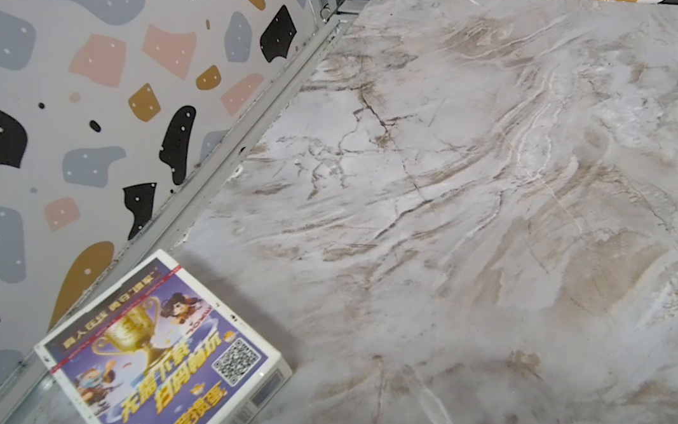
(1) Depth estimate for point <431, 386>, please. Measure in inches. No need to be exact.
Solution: 6in
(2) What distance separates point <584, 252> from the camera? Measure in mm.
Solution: 188mm
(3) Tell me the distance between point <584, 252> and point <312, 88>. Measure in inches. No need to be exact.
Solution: 9in
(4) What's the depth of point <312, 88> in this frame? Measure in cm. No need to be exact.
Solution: 34cm
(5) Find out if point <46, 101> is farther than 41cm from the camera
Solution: no
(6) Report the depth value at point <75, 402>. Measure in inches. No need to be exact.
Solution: 7in
